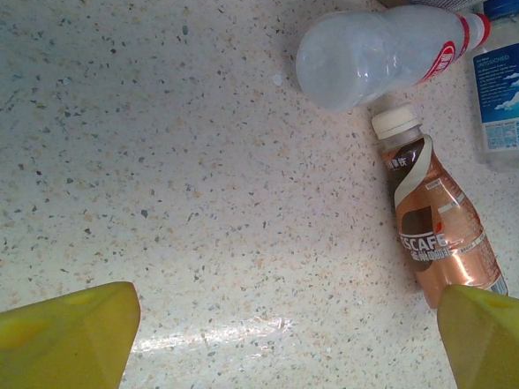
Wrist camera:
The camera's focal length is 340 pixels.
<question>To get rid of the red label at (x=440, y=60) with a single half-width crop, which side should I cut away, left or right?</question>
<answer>right</answer>
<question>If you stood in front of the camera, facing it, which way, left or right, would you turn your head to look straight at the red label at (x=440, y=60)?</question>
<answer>left</answer>
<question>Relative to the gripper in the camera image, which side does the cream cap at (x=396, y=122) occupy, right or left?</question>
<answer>right</answer>
